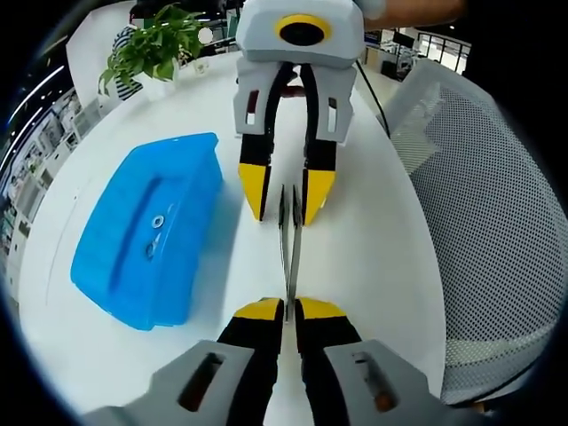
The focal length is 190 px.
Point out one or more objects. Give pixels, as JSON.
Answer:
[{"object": "mesh chair", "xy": [497, 222]}]

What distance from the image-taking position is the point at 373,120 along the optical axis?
0.895 ft

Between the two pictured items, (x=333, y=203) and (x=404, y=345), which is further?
(x=333, y=203)

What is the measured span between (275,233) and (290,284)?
1.75 inches

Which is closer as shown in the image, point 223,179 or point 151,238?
point 151,238

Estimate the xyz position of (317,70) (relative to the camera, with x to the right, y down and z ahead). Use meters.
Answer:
(0.021, -0.101, 0.103)

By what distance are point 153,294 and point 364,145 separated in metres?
0.27

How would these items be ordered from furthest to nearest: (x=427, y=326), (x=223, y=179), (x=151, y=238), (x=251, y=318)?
(x=223, y=179) → (x=151, y=238) → (x=427, y=326) → (x=251, y=318)

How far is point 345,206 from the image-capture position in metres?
0.17

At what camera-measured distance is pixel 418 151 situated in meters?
0.24

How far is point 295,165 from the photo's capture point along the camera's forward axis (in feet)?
0.66

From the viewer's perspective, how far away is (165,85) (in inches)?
16.29

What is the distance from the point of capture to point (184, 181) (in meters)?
0.19

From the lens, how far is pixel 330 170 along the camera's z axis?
0.13 metres

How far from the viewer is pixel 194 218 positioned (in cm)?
13.5

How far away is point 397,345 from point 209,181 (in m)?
0.21

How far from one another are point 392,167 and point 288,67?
16.8 centimetres

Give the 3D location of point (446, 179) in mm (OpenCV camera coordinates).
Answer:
(213, -45, 181)
